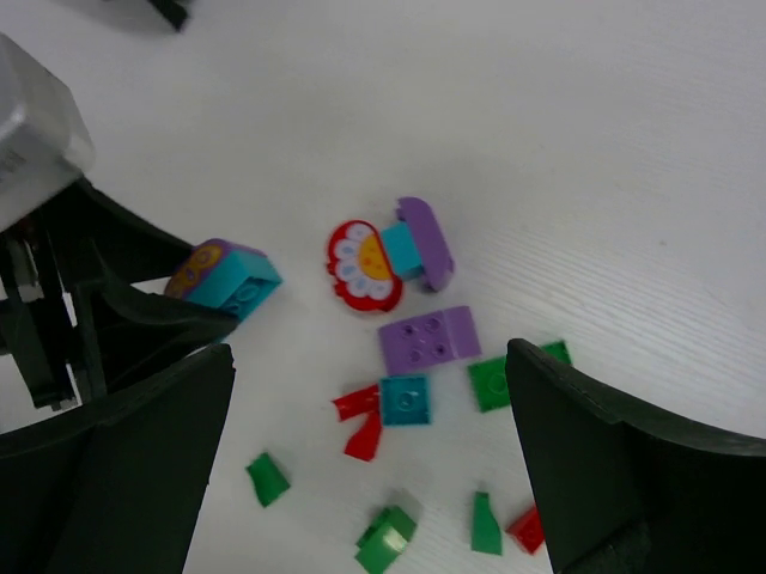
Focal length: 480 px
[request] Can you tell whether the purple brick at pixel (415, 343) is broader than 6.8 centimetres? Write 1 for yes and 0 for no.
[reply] 0
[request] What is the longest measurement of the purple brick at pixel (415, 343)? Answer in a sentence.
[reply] I make the purple brick at pixel (415, 343) about 5.9 centimetres.
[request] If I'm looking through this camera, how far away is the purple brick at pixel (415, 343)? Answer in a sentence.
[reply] The camera is 29.0 centimetres from the purple brick at pixel (415, 343).
